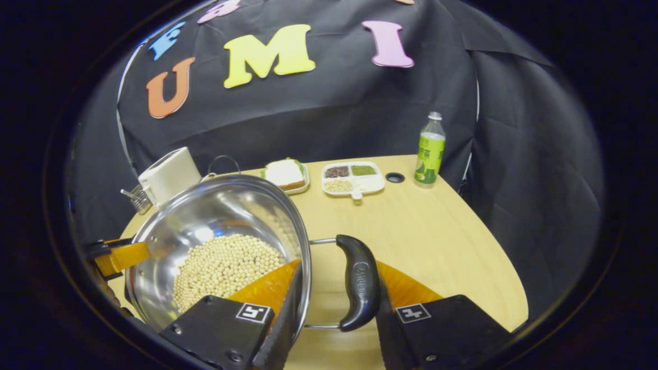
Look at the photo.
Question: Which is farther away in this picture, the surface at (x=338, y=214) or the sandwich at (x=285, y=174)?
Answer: The sandwich at (x=285, y=174) sits farther back.

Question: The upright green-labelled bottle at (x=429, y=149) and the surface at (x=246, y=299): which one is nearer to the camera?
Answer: The surface at (x=246, y=299) is closer.

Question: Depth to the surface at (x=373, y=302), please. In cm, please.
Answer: Depth: 7.8 centimetres.

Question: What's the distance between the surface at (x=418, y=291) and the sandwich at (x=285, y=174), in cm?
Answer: It's about 45.5 centimetres.

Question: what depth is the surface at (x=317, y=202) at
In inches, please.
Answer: It's about 16.8 inches away.

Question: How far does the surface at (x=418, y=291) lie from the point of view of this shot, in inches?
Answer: The camera is 3.1 inches from the surface at (x=418, y=291).

